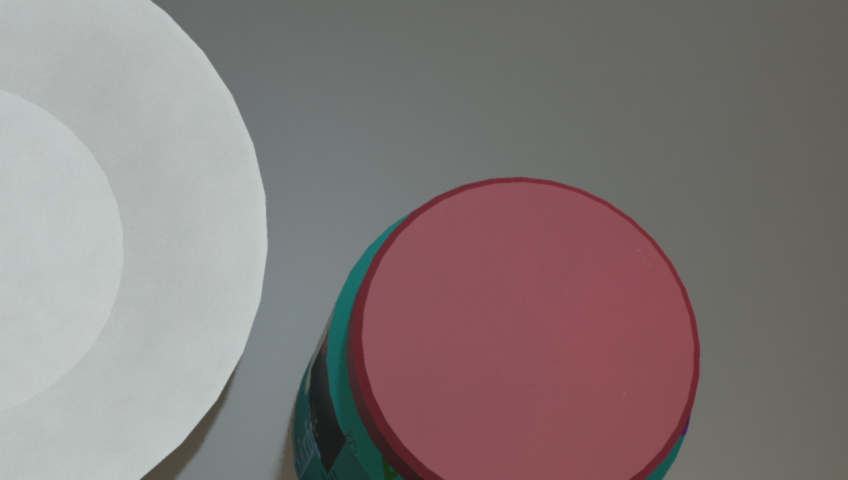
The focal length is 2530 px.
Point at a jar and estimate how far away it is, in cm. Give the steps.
Pixel: (502, 346)
Opposite edges: (324, 328), (696, 328)
Size in pixels = 696 - 324 = 372 px
Real size ≈ 8.7 cm
Distance = focal length · real size / size in pixels = 2530 · 8.7 / 372 = 59.2 cm
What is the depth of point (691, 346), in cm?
58.9
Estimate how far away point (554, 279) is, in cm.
58.8
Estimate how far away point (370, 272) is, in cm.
58.3
